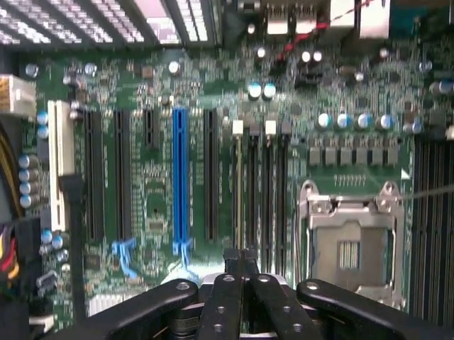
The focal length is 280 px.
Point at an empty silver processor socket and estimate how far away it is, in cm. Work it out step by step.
Position in the image: (351, 244)
Endpoints: (302, 243), (402, 244)
Size in the image = sqrt((402 - 302)^2 + (244 - 243)^2) = 100 px
Real size ≈ 7.0 cm
Depth = focal length * real size / size in the image = 280 * 7.0 / 100 = 19.6 cm
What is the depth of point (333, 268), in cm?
19.3
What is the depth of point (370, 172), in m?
0.192
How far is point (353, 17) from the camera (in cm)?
16.1
